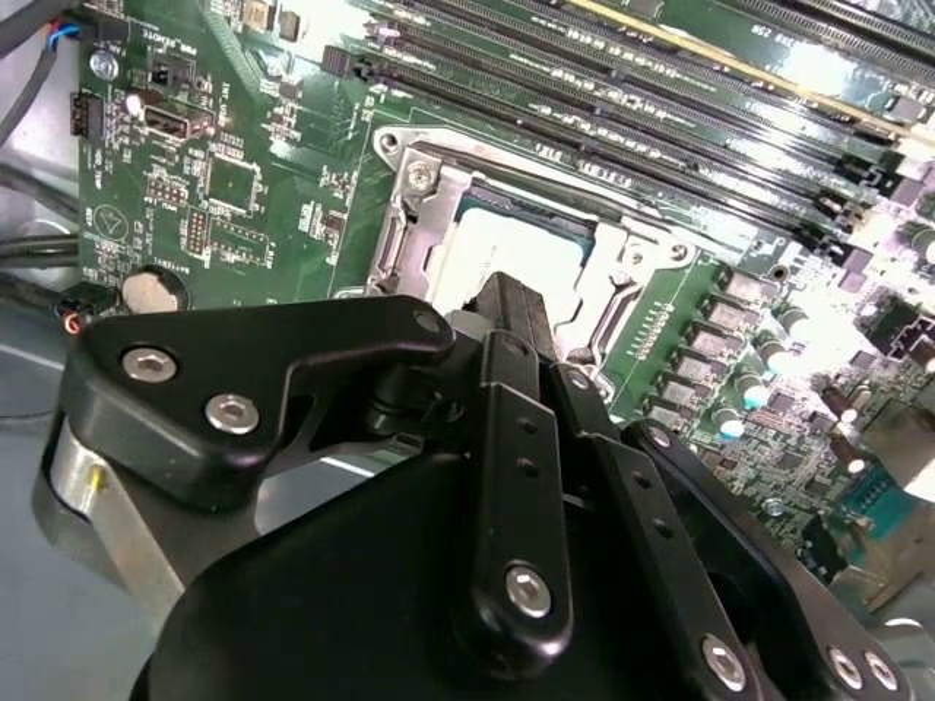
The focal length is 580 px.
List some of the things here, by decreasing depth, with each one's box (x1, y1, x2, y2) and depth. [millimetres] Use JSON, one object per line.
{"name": "black cable", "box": [0, 253, 79, 269], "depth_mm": 217}
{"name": "black cable", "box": [0, 235, 79, 257], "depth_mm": 215}
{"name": "black cable", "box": [0, 164, 79, 222], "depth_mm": 212}
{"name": "cylindrical capacitor", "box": [830, 435, 866, 475], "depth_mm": 201}
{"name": "cylindrical capacitor", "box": [711, 406, 745, 441], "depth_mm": 198}
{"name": "cylindrical capacitor", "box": [735, 372, 770, 410], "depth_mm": 191}
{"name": "cylindrical capacitor", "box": [821, 386, 859, 424], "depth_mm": 189}
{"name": "cylindrical capacitor", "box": [758, 336, 795, 375], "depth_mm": 186}
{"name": "cylindrical capacitor", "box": [779, 307, 814, 343], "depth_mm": 179}
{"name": "cylindrical capacitor", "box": [909, 339, 935, 374], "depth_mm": 179}
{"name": "green motherboard", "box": [73, 0, 935, 603], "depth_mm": 171}
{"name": "cylindrical capacitor", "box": [912, 228, 935, 264], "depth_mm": 167}
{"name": "black memory slot", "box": [397, 28, 820, 213], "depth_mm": 164}
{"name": "black memory slot", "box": [365, 61, 799, 237], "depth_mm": 163}
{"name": "black memory slot", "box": [400, 18, 842, 172], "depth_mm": 159}
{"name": "black cable", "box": [0, 47, 57, 148], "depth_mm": 148}

